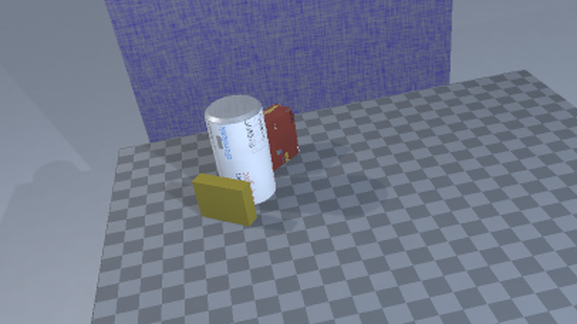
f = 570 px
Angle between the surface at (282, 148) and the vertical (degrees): 0
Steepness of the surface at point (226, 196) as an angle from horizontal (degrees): 90
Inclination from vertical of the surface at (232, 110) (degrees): 89
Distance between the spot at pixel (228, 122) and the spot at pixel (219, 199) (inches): 4
